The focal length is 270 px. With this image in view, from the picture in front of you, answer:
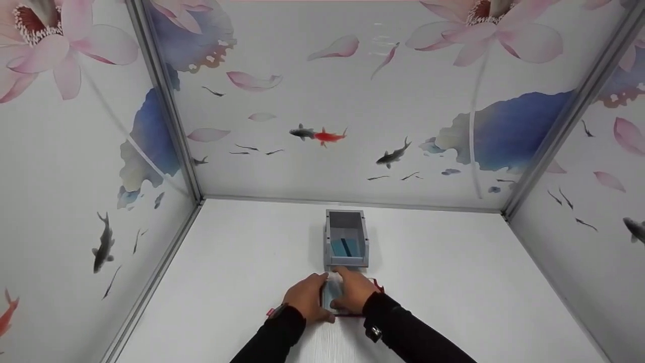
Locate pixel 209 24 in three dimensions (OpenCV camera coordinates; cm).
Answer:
(-28.3, -41.0, 70.2)

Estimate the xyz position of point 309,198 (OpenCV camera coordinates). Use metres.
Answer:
(-0.033, 0.073, 1.083)

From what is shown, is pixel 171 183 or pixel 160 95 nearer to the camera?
pixel 160 95

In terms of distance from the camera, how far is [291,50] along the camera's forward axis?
73.7cm

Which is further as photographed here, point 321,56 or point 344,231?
point 344,231

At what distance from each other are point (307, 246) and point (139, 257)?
48.0cm

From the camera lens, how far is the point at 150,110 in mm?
755

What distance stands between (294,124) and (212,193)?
1.522 ft

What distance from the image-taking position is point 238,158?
97.5 cm

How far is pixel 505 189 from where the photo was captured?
98.7cm

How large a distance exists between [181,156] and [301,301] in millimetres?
647

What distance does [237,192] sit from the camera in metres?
1.08

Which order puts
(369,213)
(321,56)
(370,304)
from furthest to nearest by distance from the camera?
1. (369,213)
2. (321,56)
3. (370,304)

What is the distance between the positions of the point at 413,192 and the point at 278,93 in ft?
2.00

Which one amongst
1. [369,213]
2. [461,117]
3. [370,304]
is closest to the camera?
[370,304]

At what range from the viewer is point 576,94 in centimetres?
77.3

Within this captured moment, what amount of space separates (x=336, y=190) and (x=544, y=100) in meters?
0.70

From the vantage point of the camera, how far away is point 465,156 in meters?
0.92

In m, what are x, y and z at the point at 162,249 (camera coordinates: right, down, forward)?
(-0.516, 0.226, 0.888)

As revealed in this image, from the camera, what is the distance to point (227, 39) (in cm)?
72.9

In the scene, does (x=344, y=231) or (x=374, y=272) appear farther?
(x=344, y=231)

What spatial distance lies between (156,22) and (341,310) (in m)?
0.89

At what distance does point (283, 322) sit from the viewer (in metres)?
0.55
